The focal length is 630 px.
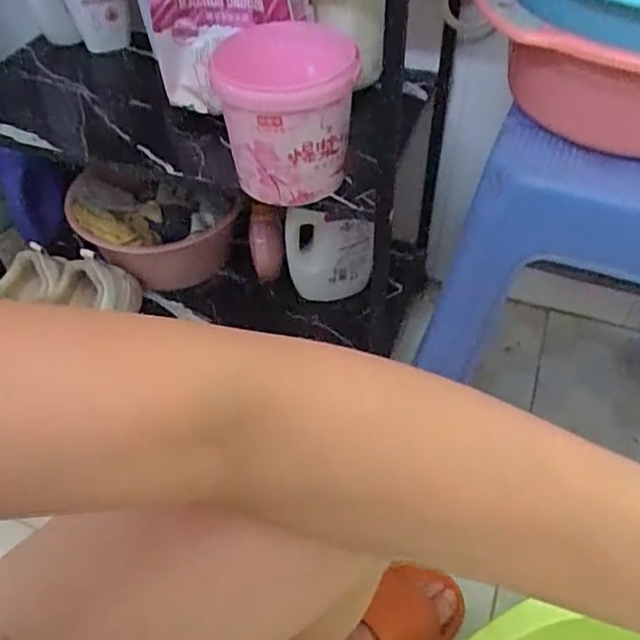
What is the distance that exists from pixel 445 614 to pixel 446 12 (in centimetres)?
67.1

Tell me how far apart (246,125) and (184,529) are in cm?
37.5

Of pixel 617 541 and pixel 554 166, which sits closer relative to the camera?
pixel 617 541

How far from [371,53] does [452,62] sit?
0.13 metres

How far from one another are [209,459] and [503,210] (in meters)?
0.39

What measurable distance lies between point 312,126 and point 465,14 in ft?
1.00

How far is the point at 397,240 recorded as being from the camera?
1008 millimetres

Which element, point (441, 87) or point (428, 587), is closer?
point (428, 587)

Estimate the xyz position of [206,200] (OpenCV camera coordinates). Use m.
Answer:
(-0.161, -0.169, 0.883)

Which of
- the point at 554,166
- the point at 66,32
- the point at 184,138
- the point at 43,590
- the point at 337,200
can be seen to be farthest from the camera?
the point at 66,32

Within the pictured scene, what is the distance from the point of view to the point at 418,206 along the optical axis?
0.96 metres

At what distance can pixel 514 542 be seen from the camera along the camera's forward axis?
21.6 centimetres

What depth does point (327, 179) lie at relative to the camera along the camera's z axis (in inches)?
23.79

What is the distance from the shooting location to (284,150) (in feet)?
1.89

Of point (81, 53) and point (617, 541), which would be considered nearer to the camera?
point (617, 541)

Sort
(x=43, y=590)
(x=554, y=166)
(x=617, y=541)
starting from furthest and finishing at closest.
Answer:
(x=554, y=166) > (x=43, y=590) > (x=617, y=541)

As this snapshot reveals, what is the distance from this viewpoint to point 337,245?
86.5 centimetres

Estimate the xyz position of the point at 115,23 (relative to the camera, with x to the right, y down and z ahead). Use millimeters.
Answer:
(-262, -381, 799)

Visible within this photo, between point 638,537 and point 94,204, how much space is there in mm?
838

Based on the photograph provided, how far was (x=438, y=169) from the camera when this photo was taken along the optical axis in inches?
35.63

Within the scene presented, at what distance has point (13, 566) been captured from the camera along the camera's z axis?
354mm

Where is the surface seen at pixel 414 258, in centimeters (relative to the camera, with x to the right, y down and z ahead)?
(15.4, -10.1, 102.5)

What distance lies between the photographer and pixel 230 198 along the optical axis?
84.7 cm
